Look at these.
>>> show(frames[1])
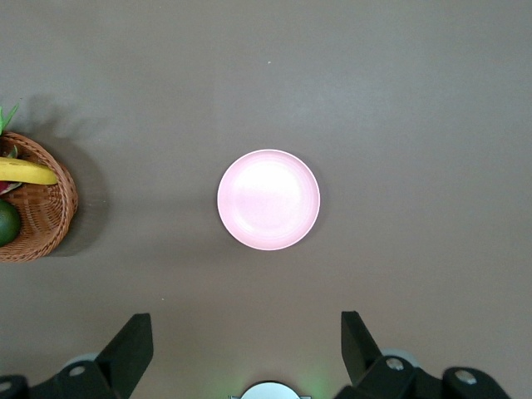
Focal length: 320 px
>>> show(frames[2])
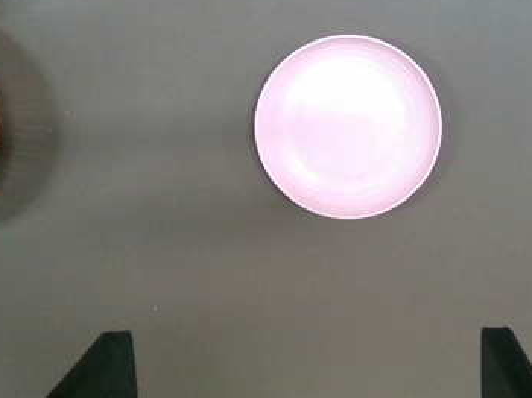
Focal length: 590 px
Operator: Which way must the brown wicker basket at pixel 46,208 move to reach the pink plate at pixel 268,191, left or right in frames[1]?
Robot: right
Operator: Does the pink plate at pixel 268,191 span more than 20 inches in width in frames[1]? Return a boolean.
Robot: false
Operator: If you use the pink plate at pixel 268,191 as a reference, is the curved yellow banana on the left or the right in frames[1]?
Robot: left
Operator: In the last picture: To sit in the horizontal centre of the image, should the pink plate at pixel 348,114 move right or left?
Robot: left
